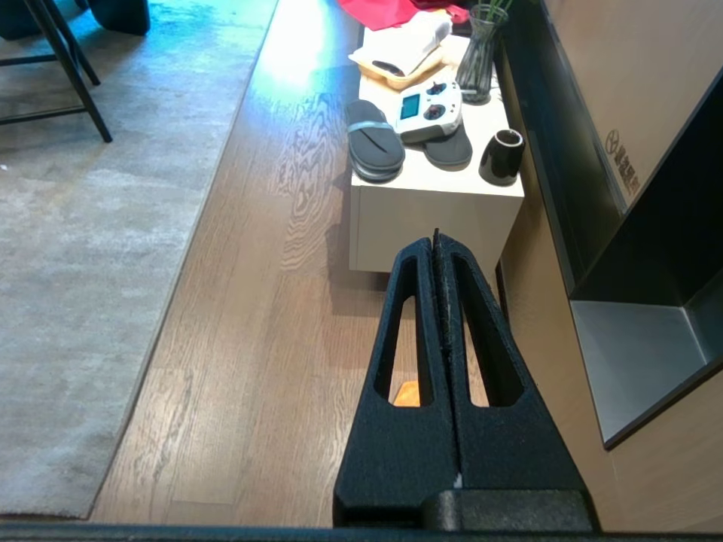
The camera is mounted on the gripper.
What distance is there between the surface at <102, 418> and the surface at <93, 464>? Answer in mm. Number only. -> 101
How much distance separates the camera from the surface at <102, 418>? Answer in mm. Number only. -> 1104
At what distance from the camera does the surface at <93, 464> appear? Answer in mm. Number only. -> 1039
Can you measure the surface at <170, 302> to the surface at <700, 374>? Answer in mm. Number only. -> 1180
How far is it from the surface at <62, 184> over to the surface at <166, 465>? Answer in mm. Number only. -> 993
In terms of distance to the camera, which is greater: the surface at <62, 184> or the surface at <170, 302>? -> surface at <62, 184>
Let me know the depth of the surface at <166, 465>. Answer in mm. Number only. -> 1051
